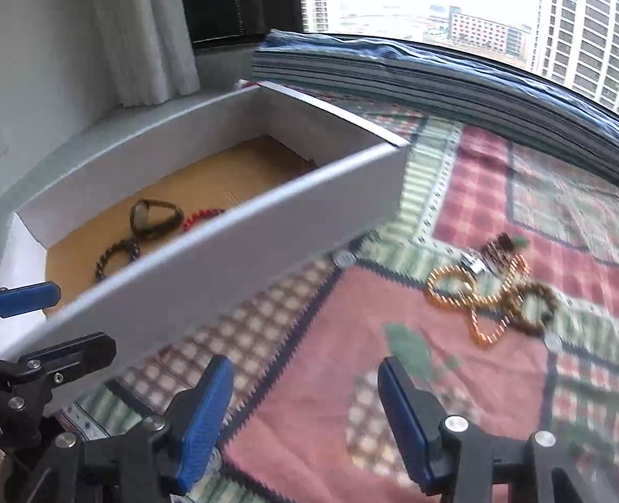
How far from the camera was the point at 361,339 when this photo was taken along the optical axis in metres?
0.28

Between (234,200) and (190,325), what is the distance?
0.647 feet

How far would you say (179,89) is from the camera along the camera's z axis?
32.88 inches

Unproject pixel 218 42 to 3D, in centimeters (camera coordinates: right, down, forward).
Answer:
(-29.4, -70.0, 85.6)

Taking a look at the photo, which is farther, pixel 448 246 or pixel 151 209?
pixel 151 209

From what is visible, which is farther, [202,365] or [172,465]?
[202,365]

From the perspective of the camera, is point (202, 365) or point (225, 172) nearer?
point (202, 365)

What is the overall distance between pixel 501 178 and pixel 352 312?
0.35 m

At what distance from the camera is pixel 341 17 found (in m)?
0.68

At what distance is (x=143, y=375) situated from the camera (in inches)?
9.82

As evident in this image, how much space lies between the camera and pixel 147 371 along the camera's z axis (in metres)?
0.25

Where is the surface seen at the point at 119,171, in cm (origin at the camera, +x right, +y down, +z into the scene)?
(-30.0, -13.4, 42.9)

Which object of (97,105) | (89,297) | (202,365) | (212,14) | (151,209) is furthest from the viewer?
(97,105)

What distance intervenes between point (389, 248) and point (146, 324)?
261 millimetres

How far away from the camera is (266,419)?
0.23 metres

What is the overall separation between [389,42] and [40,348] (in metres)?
0.78

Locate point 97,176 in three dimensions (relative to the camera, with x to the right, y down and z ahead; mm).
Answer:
(-329, -124, 408)

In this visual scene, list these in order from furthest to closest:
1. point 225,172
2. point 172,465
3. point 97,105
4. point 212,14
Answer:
point 97,105 → point 212,14 → point 225,172 → point 172,465

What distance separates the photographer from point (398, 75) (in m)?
0.57

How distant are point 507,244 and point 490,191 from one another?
121mm

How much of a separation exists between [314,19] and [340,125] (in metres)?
0.61

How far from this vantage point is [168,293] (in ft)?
0.80

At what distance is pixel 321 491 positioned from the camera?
18.0 centimetres
